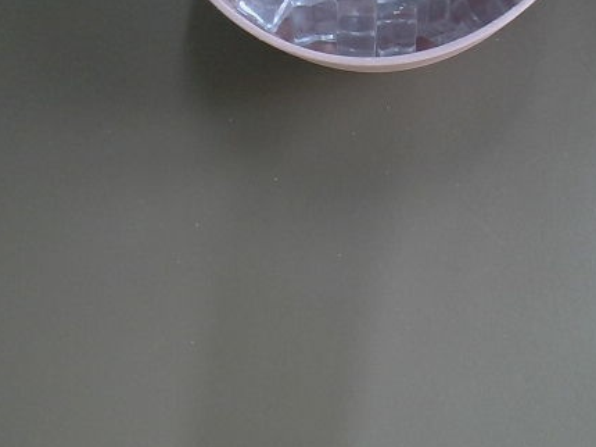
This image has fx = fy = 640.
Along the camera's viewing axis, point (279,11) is 32.4 cm out.
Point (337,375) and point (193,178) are 14.4 cm apart.
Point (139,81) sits 39.6 cm from the camera.
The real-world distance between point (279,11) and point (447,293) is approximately 17.5 cm.
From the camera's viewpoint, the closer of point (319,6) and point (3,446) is point (319,6).
